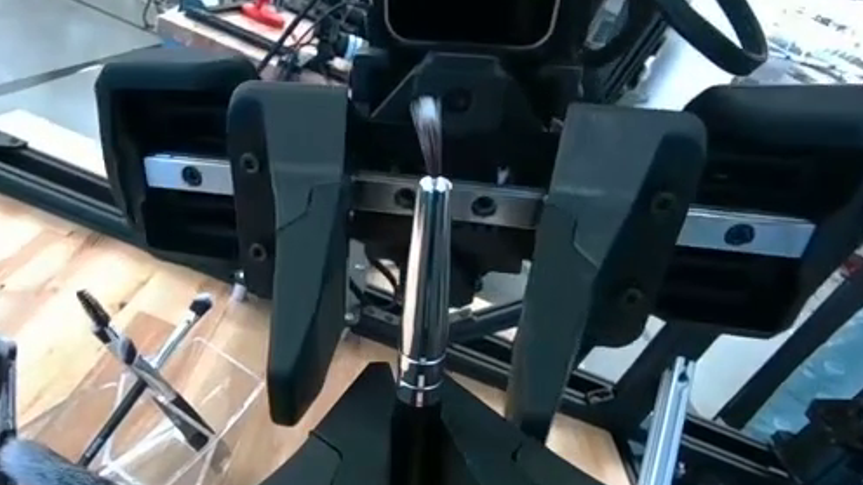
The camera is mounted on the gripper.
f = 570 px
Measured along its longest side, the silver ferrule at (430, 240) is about 4 centimeters.
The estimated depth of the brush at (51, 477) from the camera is 19 centimeters.
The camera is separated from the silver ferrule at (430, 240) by 9 centimeters.
